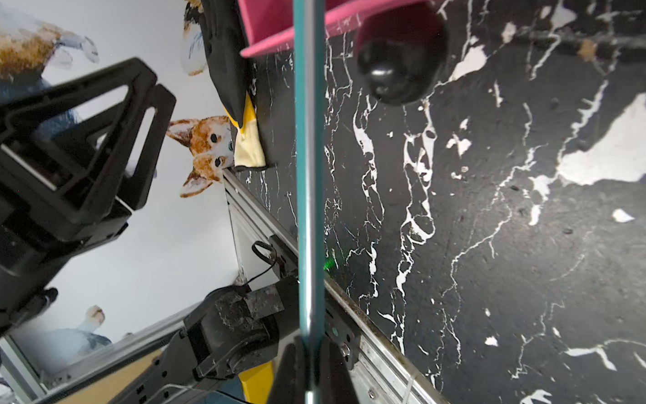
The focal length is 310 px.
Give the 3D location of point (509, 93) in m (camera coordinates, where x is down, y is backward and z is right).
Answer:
(-0.051, -0.152, 0.093)

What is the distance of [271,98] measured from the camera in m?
0.358

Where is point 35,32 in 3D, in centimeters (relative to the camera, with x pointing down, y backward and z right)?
(-20.8, -37.7, -37.7)

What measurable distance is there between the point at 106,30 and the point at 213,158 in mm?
251

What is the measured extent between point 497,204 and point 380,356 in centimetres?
21.4

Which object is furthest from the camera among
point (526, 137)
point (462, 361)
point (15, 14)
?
point (15, 14)

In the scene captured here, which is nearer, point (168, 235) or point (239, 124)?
point (239, 124)

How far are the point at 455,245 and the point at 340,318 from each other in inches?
7.46

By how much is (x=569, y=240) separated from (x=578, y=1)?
0.325ft

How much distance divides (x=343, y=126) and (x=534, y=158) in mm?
147

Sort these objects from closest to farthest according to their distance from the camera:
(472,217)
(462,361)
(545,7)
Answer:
1. (545,7)
2. (472,217)
3. (462,361)

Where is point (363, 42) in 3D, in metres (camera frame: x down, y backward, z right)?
(-0.047, -0.094, 0.012)

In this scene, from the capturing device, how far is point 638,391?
0.493 feet

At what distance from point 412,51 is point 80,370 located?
2.558ft

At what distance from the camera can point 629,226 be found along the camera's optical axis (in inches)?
5.23

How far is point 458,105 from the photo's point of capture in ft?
0.576

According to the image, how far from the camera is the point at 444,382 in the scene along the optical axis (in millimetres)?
261

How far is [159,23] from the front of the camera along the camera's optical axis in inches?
17.78

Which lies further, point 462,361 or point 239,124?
point 239,124

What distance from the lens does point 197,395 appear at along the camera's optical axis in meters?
0.318

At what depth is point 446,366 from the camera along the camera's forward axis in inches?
9.92

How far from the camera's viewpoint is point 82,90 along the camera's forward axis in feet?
0.504

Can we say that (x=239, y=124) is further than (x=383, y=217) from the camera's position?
Yes
